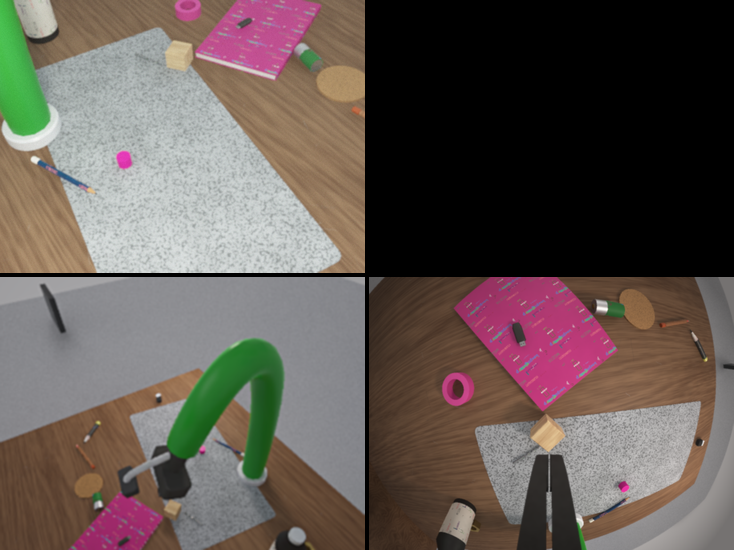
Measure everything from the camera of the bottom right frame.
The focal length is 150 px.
Which is in closer range of the fingertips, the battery @ (607, 308) or the book @ (546, 329)?
[A] the battery
[B] the book
=> [B]
By how much should the gripper move forward to bring its tips level with the roll of tape @ (449, 388)?
[A] 12.0 cm
[B] 7.0 cm
=> [A]
The roll of tape @ (449, 388) is on the left or the right of the end effector?
[A] right
[B] left
=> [B]
